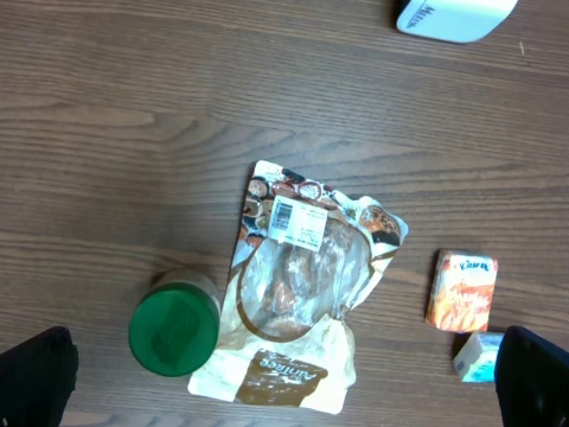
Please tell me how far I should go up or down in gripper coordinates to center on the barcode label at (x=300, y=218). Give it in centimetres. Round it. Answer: 8 centimetres down
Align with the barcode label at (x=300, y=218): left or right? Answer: Right
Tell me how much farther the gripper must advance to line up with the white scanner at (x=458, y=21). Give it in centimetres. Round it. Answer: Approx. 31 centimetres
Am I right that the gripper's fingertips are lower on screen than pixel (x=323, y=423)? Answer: No
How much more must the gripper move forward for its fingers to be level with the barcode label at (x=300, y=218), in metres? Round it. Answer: Approx. 0.23 metres
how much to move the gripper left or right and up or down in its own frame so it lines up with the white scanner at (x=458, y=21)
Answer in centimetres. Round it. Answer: 17 centimetres right; 8 centimetres up
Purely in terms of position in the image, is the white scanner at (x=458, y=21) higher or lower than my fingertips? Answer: Higher
